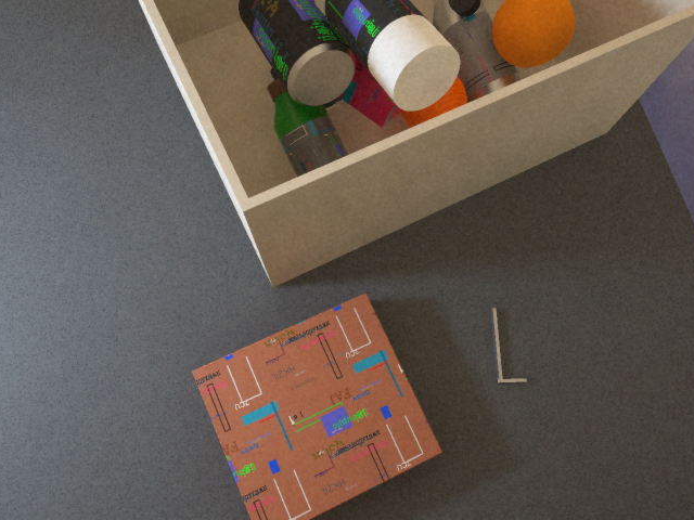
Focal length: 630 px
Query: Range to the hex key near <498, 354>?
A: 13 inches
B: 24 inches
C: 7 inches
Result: B
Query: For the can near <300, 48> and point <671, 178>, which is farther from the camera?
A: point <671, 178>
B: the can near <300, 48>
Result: A
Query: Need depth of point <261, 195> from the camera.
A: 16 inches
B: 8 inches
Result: A
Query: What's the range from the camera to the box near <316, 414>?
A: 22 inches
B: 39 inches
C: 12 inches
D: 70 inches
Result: A
